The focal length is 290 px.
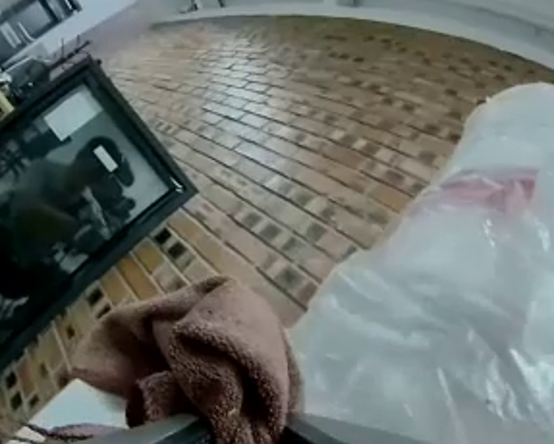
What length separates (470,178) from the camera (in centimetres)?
19.8

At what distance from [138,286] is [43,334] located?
0.328 meters

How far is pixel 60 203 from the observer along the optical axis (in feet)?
1.643

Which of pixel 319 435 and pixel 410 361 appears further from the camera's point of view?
pixel 410 361

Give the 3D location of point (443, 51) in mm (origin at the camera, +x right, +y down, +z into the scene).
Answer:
(695, -729, 1094)

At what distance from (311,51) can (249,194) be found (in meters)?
0.917

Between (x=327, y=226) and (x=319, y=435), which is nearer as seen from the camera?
(x=319, y=435)

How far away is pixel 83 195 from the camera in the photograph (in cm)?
52.1

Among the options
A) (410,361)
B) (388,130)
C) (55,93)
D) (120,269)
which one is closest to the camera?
(410,361)

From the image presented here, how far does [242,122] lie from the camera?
3.269ft

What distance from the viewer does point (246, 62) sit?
4.480 feet

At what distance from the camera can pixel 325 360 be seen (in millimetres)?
141

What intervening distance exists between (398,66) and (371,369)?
4.000ft

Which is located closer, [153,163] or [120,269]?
[153,163]

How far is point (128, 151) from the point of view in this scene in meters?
0.563

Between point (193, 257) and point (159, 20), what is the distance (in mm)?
3642

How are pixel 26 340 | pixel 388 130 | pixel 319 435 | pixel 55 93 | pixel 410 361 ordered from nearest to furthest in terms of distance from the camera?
pixel 319 435, pixel 410 361, pixel 26 340, pixel 55 93, pixel 388 130

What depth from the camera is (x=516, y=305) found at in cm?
11.4

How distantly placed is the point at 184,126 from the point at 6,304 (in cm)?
85.8

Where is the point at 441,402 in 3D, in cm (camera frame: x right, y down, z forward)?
(7.1, 7.3, 10.1)

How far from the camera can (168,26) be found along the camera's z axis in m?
2.577

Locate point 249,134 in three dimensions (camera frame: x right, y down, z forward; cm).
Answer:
(-8.4, -28.4, 93.8)

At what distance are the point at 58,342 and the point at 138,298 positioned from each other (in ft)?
0.856
